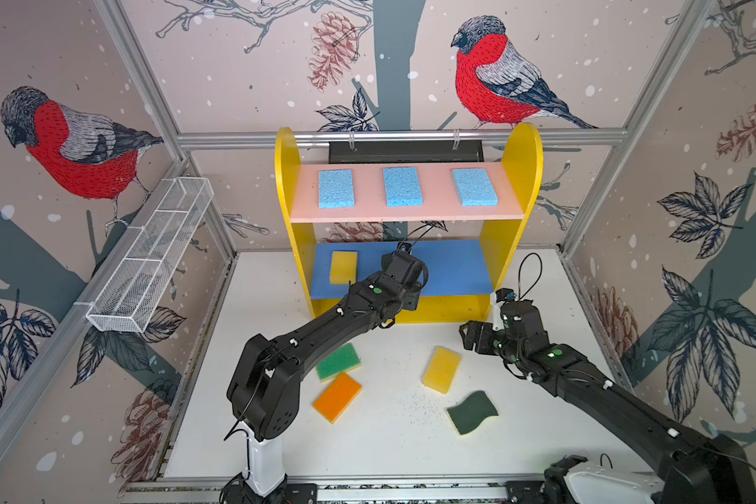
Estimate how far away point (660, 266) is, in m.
0.829
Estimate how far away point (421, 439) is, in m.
0.837
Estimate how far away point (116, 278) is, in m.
0.699
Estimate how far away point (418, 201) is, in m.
0.745
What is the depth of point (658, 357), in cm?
85.9
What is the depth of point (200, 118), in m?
0.923
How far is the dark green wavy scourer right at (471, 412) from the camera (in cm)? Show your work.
Real size ≈ 11.1 cm
Endpoints: (452, 423), (490, 400)
Size in the image = √((490 - 452)² + (423 - 400)²) = 44 px
Focal length ≈ 350 px
Distance from the camera = focal length × real size / size in the image = 350 × 11.1 / 44 = 88.3 cm
